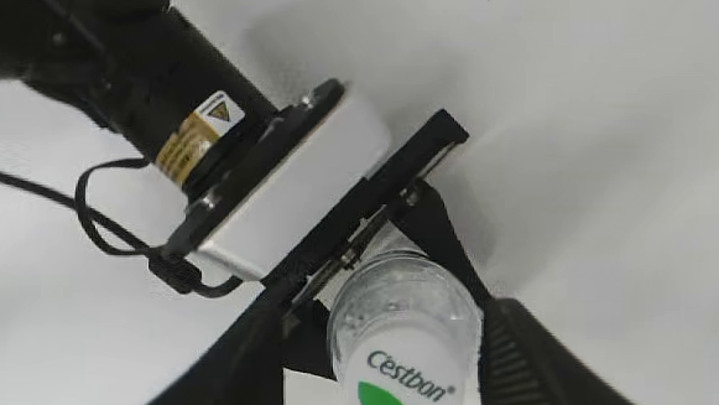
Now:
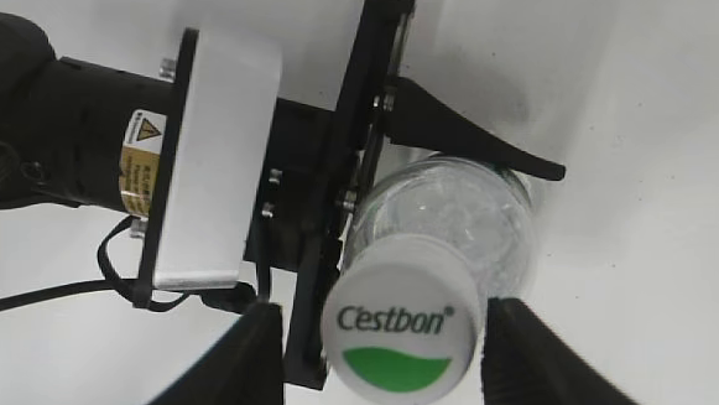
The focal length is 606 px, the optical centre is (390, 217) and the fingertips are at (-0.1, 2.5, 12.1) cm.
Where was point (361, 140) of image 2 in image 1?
[370, 212]
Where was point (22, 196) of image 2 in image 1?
[66, 94]
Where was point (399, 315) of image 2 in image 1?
[415, 376]
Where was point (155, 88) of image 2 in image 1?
[241, 81]
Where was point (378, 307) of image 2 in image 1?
[402, 363]
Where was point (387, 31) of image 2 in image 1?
[435, 147]
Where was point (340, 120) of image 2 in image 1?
[368, 191]
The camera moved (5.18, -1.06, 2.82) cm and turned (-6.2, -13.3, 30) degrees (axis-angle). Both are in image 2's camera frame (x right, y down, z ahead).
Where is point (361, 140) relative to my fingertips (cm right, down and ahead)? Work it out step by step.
In image 1: (370, 212)
Lens distortion: small
Without the rotation = (370, 212) rotated by (6.2, 13.3, -30) degrees = (489, 122)
Shift in x = 489 − 361 = 128 px
Pixels from centre = 489 − 390 = 99 px
Depth = (focal length × move right − pixels from centre × move ahead) ÷ shift = (606 × 5.18 − 99 × 2.82) ÷ 128 = (3139.08 − 279.18) ÷ 128 = 2859.9 ÷ 128 = 22.3 cm
Right of the camera = (x − centre x) × depth ÷ focal length = (361 − 390) × 22.3 ÷ 606 = -1.1 cm
Down from the camera = (y − centre y) × depth ÷ focal length = (140 − 217) × 22.3 ÷ 606 = -2.8 cm
Offset = (right, down, depth) − fingertips = (-1.1, -2.8, 22.3) − (-0.1, 2.5, 12.1) = (-1.0, -5.3, 10.2) cm
Would closing now pinch that exact spot? no
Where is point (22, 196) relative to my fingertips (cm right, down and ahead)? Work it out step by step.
In image 1: (66, 94)
Lens distortion: small
Without the rotation = (66, 94) rotated by (6.2, 13.3, -30) degrees = (190, 174)
Shift in x = 190 − 22 = 168 px
Pixels from centre = 190 − 390 = -200 px
Depth = (focal length × move right − pixels from centre × move ahead) ÷ shift = (606 × 5.18 − (-200) × 2.82) ÷ 168 = (3139.08 − (-564)) ÷ 168 = 3703.08 ÷ 168 = 22.0 cm
Right of the camera ≈ -13.2 cm
Down from the camera ≈ -0.8 cm
Offset = (right, down, depth) − fingertips = (-13.2, -0.8, 22.0) − (-0.1, 2.5, 12.1) = (-13.1, -3.3, 9.9) cm
Would closing now pinch that exact spot? no
